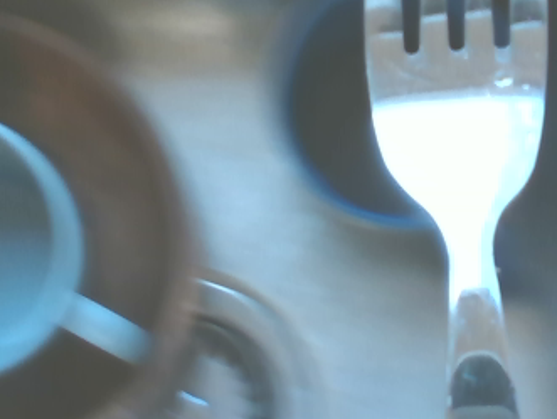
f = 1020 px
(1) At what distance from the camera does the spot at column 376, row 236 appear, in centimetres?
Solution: 43.7 centimetres
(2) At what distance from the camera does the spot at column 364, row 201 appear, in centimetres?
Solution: 43.5 centimetres
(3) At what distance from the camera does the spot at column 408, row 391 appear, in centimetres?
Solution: 42.6 centimetres
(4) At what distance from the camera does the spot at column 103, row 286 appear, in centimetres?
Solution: 42.7 centimetres
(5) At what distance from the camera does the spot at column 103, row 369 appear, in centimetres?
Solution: 41.1 centimetres
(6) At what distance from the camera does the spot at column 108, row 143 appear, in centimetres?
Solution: 42.6 centimetres
